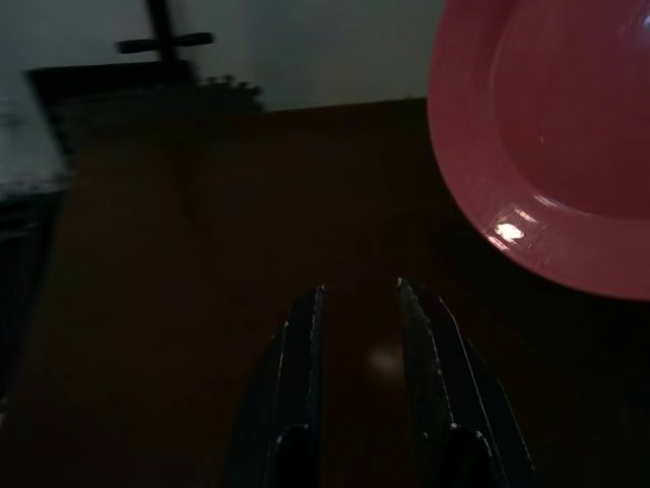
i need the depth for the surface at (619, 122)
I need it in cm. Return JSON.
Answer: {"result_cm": 21.2}
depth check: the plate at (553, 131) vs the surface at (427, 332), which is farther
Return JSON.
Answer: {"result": "plate at (553, 131)"}
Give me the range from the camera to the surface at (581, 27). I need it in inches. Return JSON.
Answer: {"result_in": 8.2}
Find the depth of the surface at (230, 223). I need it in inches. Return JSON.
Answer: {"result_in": 13.0}
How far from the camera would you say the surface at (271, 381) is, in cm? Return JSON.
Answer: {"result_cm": 7.4}
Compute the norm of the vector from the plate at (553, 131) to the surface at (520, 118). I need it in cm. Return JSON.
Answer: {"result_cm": 2.0}
